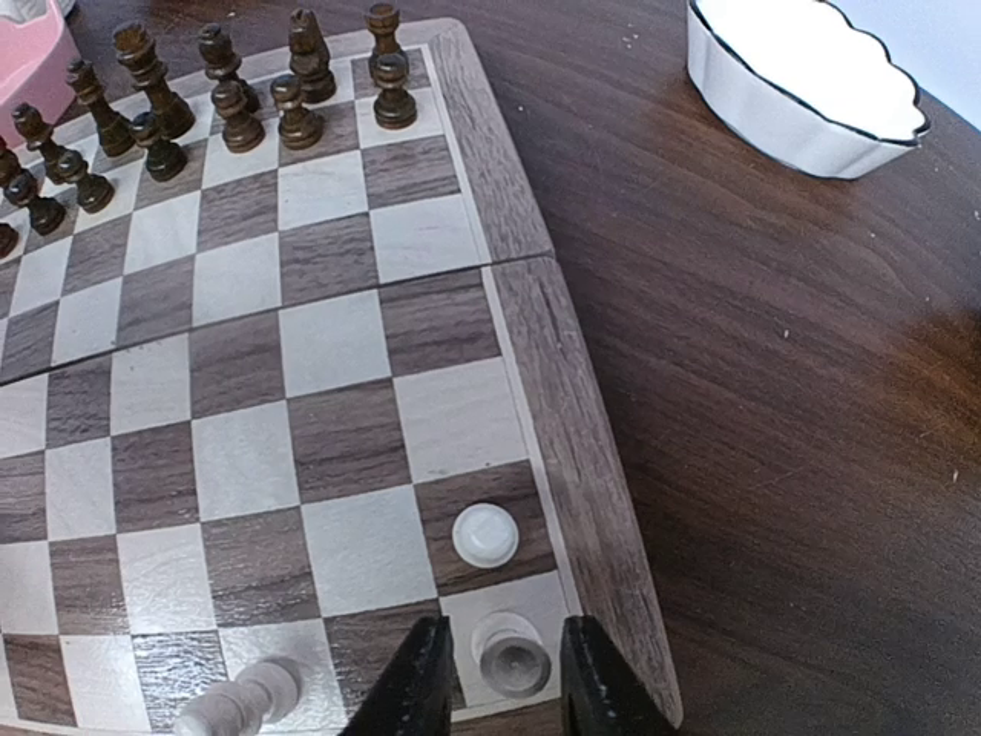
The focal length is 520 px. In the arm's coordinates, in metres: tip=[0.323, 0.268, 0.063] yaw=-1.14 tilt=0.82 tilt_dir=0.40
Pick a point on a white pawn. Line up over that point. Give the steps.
White pawn: at (264, 693)
Spot straight below the gripper: (506, 642)
Offset right in the picture ≈ -0.054 m
Offset up in the picture ≈ -0.018 m
Picture right, in the arm's axes = (cos(yaw), sin(yaw)) = (cos(-1.14), sin(-1.14)) = (0.418, -0.909)
Picture up, in the arm's axes = (-sin(yaw), cos(yaw)) = (0.909, 0.418)
Move = offset right * picture right + offset up * picture up = -0.054 * (0.418, -0.909) + (-0.018) * (0.909, 0.418) = (-0.039, 0.042) m
New position = tip + move = (0.323, 0.268) + (-0.039, 0.042) = (0.284, 0.310) m
Length of the move = sqrt((-0.039)^2 + 0.042^2) = 0.057 m
Lined up already (within 0.02 m)? 0.057 >= 0.02, so no
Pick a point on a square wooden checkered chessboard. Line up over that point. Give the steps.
Square wooden checkered chessboard: at (273, 364)
Spot straight below the gripper: (506, 642)
Offset right in the picture ≈ -0.064 m
Offset up in the picture ≈ 0.069 m
Picture right, in the arm's axes = (cos(yaw), sin(yaw)) = (cos(-1.14), sin(-1.14)) = (0.418, -0.909)
Picture up, in the arm's axes = (-sin(yaw), cos(yaw)) = (0.909, 0.418)
Move = offset right * picture right + offset up * picture up = -0.064 * (0.418, -0.909) + 0.069 * (0.909, 0.418) = (0.036, 0.087) m
New position = tip + move = (0.323, 0.268) + (0.036, 0.087) = (0.359, 0.355) m
Length of the move = sqrt(0.036^2 + 0.087^2) = 0.094 m
Lined up already (within 0.02 m)? 0.094 >= 0.02, so no
